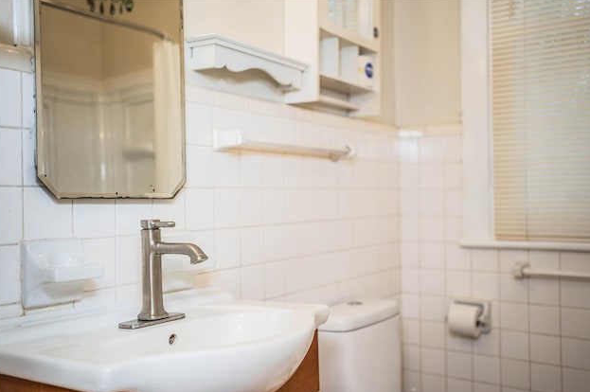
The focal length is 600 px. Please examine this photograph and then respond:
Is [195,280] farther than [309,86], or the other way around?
[309,86]

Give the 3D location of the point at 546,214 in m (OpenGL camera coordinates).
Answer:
(1.01, -0.07, -2.40)

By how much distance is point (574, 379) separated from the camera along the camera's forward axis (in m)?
2.36

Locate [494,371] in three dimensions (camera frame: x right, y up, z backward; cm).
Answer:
(84, -74, -253)

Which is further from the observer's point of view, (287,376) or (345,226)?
(345,226)

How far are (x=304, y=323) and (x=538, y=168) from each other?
62.0 inches

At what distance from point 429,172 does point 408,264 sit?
434 millimetres

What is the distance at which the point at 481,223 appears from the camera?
2562mm

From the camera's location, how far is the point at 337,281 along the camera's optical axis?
7.55 ft

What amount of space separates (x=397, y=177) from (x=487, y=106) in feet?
1.67

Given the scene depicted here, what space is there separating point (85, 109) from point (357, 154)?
1305 mm

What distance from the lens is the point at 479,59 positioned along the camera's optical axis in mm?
2556

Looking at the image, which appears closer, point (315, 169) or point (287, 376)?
point (287, 376)

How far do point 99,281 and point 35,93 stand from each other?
44 centimetres

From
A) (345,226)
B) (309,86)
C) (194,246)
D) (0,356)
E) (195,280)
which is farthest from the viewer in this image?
(345,226)

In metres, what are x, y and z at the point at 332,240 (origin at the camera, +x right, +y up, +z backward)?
(0.14, -0.17, -2.29)

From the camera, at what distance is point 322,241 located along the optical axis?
2222mm

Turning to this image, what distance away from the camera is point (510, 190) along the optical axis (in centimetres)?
249

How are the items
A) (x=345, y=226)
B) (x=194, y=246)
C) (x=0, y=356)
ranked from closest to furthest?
(x=0, y=356) → (x=194, y=246) → (x=345, y=226)

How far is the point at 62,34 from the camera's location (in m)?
1.33

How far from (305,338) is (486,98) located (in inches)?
68.4

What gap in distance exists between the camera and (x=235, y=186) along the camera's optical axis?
1798 millimetres

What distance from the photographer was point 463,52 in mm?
2593
